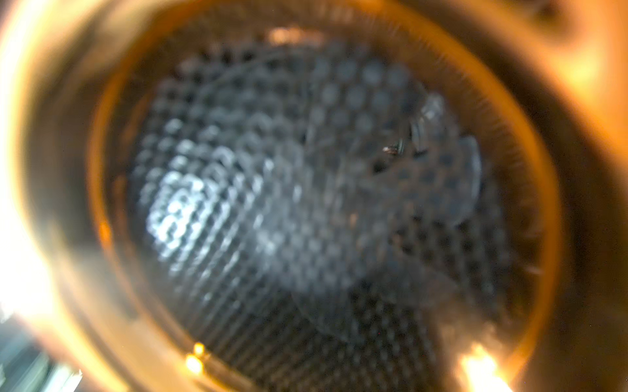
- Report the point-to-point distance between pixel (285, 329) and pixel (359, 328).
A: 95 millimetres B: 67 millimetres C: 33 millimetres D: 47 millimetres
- D
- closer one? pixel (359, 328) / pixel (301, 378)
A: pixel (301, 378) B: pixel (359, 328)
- A
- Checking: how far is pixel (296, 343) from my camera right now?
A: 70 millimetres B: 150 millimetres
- A
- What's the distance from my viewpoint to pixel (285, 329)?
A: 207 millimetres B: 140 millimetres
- B
